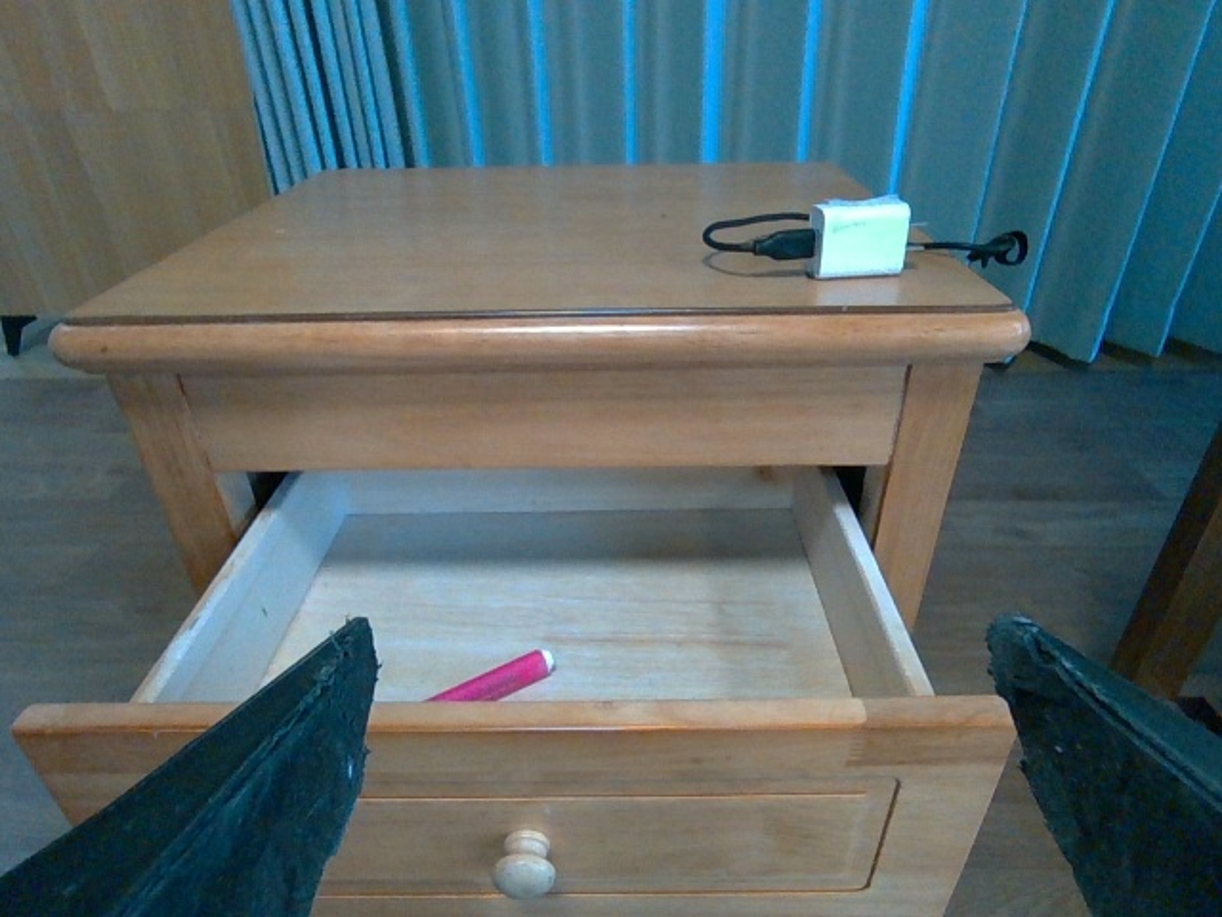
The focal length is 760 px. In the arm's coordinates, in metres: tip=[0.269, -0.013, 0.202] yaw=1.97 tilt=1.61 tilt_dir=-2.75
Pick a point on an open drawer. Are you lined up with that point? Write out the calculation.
Open drawer: at (632, 719)
Going straight down, the gripper lands: below the image
Error right in the image ≈ -0.005 m
Error up in the image ≈ 0.124 m
Image right, in the arm's axes = (cos(yaw), sin(yaw)) = (cos(1.97), sin(1.97)) = (-0.389, 0.921)
Image up, in the arm's axes = (-sin(yaw), cos(yaw)) = (-0.921, -0.389)
Move = error right × image right + error up × image up = -0.005 × (-0.389, 0.921) + 0.124 × (-0.921, -0.389) = (-0.112, -0.053) m
Goal = tip + move = (0.269, -0.013) + (-0.112, -0.053) = (0.157, -0.066) m
Length of the move = √((-0.112)² + (-0.053)²) = 0.124 m
Lined up (within 0.02 m)? 0.124 ≥ 0.02, so no
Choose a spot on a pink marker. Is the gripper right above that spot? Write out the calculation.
Pink marker: at (493, 675)
Going straight down, the gripper lands: below the image
Error right in the image ≈ -0.082 m
Error up in the image ≈ 0.239 m
Image right, in the arm's axes = (cos(yaw), sin(yaw)) = (cos(1.97), sin(1.97)) = (-0.389, 0.921)
Image up, in the arm's axes = (-sin(yaw), cos(yaw)) = (-0.921, -0.389)
Move = error right × image right + error up × image up = -0.082 × (-0.389, 0.921) + 0.239 × (-0.921, -0.389) = (-0.188, -0.168) m
Goal = tip + move = (0.269, -0.013) + (-0.188, -0.168) = (0.081, -0.181) m
Length of the move = √((-0.188)² + (-0.168)²) = 0.252 m
Lined up (within 0.02 m)? 0.252 ≥ 0.02, so no
